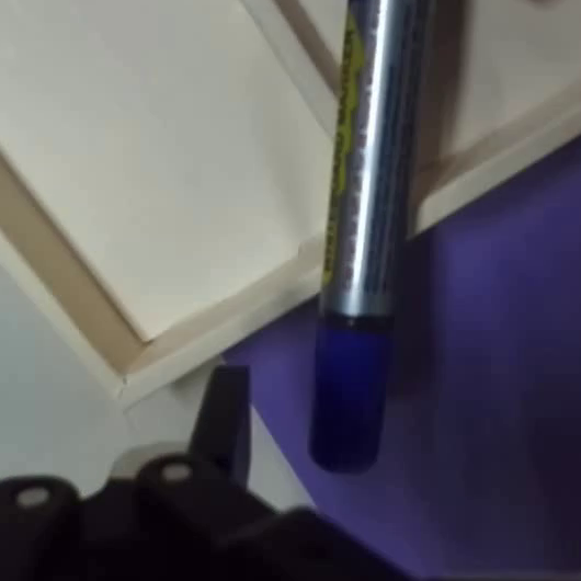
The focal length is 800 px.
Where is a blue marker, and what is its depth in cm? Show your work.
Location: (376, 149)
Opposite edges: (330, 184), (409, 192)
Size in pixels = √((409 − 330)² + (192 − 184)²) = 79 px
Real size ≈ 1.8 cm
Distance from the camera = focal length × real size / size in pixels = 800 × 1.8 / 79 = 18.2 cm
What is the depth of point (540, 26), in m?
0.198
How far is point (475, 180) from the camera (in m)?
0.190
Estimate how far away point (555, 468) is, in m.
0.240
